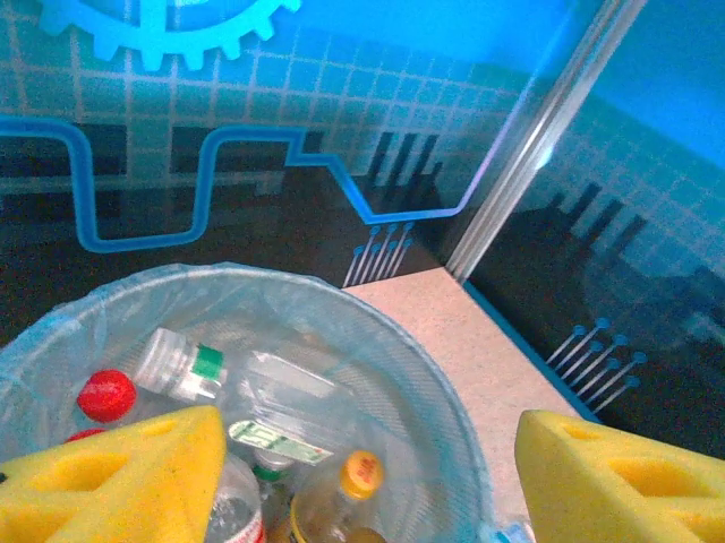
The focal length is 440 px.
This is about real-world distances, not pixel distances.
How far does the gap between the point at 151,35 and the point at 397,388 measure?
0.35 m

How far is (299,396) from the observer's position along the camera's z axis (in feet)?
1.07

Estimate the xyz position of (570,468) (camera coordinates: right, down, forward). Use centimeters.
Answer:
(3.3, 3.2, 7.0)

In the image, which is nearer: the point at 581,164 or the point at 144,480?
the point at 144,480

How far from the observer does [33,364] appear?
22.0 cm

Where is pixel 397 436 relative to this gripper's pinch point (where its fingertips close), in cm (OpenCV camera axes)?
(2.5, 9.0, 23.8)

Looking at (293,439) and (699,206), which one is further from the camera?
(699,206)

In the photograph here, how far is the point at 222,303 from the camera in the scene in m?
0.33

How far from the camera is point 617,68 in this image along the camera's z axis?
25.36 inches

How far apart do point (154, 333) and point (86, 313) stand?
0.173 feet

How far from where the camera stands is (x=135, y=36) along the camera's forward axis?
356mm

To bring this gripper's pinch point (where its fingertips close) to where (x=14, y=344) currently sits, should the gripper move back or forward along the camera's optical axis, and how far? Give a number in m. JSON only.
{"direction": "forward", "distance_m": 0.132}

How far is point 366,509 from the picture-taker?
0.32m

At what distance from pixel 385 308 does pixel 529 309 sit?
27.9cm

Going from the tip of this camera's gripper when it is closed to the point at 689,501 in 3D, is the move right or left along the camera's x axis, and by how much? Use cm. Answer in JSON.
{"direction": "right", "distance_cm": 4.2}

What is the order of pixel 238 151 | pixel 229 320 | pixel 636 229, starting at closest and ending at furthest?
pixel 229 320 < pixel 238 151 < pixel 636 229

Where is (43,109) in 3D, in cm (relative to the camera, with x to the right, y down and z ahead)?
(-26.0, -13.2, 35.5)

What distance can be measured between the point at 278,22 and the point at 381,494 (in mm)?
417

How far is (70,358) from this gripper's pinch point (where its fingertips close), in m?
0.22

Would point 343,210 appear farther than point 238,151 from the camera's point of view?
Yes

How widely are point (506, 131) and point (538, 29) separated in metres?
0.16

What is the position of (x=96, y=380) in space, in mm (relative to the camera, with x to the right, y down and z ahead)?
(-160, 66, 264)

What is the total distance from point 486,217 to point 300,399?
62.1cm

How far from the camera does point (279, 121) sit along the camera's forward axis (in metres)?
0.48

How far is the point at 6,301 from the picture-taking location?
0.45 metres

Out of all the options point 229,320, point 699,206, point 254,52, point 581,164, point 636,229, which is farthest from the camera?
point 581,164

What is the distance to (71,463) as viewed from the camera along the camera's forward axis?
6.9 cm
